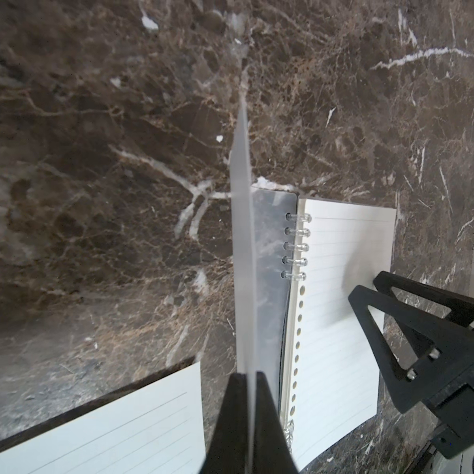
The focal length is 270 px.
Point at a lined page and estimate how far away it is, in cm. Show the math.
Location: (330, 402)
Edge pixels: (323, 450), (347, 203)
Span in pixels = √((347 - 323)² + (450 - 203)²) = 248 px
True span ≈ 21.3 cm
Depth = focal length · true span / span in pixels = 270 · 21.3 / 248 = 23.2 cm
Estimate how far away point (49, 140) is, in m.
0.105
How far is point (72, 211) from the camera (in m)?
0.112
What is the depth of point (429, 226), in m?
0.339
